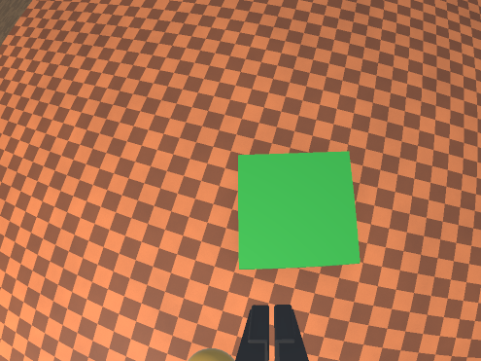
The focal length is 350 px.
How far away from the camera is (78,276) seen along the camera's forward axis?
0.280 meters

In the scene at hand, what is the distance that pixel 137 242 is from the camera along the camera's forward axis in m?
0.286

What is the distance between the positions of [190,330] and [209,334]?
16 mm

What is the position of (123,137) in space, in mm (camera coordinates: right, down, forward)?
(-109, -38, 316)

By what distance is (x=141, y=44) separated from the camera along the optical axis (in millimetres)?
350

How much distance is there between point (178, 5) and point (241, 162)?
0.208 metres

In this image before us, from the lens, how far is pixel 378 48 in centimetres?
32.4

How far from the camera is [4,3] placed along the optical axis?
4.746ft

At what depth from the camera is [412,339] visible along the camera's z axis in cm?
24.1

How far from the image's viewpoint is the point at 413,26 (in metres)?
0.331

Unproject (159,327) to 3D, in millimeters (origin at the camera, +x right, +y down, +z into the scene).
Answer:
(-66, 118, 263)

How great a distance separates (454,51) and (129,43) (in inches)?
14.18

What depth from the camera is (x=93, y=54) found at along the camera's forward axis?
0.352 m

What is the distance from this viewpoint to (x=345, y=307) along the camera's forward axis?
256 mm

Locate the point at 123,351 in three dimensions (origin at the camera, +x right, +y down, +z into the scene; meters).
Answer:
(-0.097, 0.142, 0.258)
